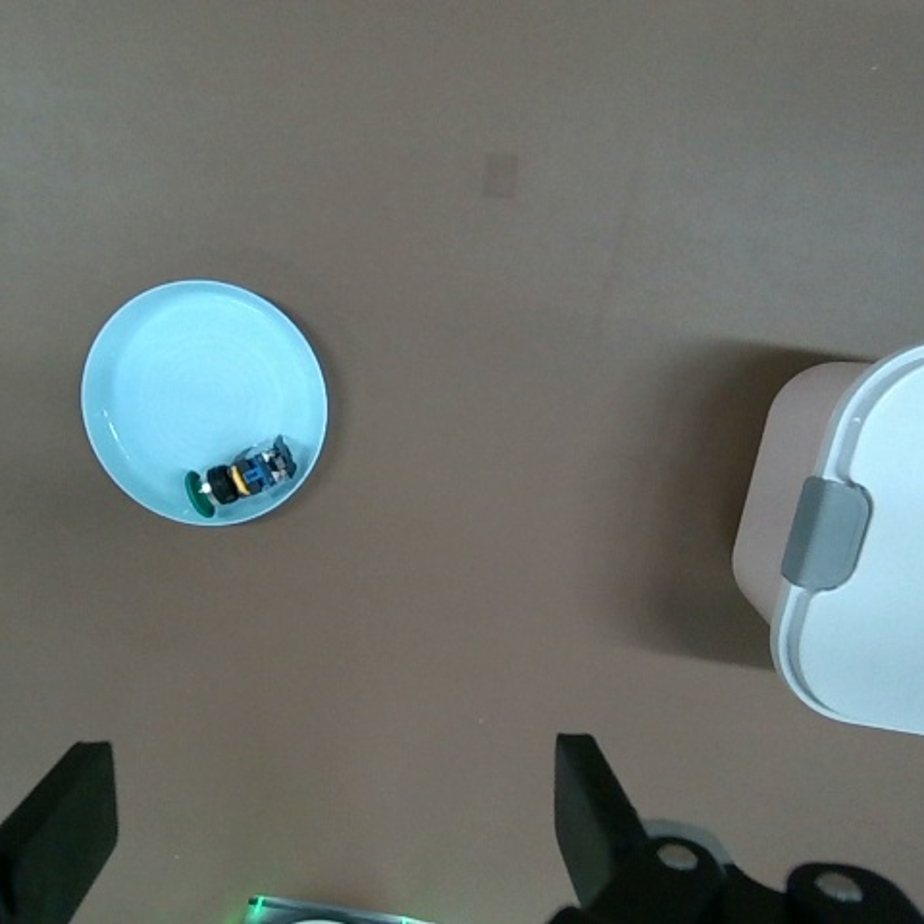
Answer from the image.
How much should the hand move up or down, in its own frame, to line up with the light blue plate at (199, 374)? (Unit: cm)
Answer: The gripper should go 9.9cm up.
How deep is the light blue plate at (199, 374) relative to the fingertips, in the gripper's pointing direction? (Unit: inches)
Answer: It's 16.3in.
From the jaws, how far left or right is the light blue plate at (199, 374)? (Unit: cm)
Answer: Maybe 13.4cm left.
